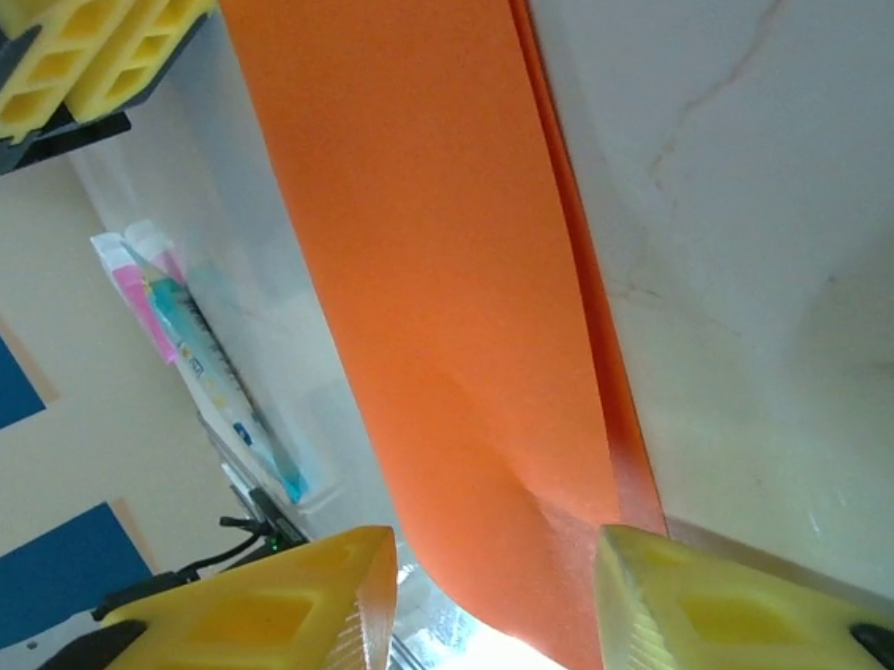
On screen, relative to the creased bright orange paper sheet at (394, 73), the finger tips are lower.
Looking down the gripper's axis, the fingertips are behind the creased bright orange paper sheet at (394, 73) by 0.037 meters.
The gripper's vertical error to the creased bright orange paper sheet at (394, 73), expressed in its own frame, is 0.065 meters up.
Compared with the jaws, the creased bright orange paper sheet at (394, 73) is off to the left.
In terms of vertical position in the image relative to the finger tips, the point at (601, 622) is further down.
